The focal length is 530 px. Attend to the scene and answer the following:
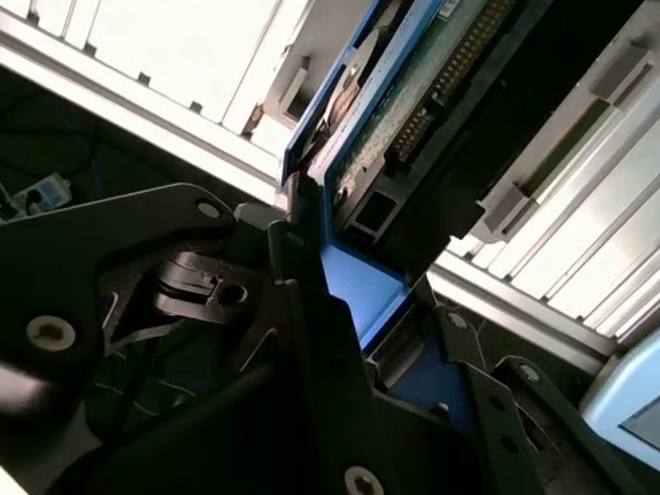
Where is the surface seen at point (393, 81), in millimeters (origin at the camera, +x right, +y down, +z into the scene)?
(17, -44, 143)

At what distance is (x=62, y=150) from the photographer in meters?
1.216

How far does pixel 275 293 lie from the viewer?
0.331 feet

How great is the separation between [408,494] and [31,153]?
4.490 feet

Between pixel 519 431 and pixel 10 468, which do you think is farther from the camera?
pixel 519 431

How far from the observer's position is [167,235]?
0.321 ft

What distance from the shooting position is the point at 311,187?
0.155m

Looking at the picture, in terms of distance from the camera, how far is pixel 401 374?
0.123 meters

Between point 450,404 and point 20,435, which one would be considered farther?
point 450,404

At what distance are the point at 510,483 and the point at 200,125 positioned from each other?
34.4cm

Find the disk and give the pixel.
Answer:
(360, 65)

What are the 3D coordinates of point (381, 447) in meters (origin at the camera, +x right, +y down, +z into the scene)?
(0.007, 0.028, 0.074)

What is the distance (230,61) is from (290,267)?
0.289 m

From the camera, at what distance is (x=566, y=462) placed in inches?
4.18

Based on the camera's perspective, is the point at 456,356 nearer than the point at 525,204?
Yes

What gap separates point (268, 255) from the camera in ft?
0.368

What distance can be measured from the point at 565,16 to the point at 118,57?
0.322 m

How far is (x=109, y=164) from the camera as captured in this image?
123.4 centimetres
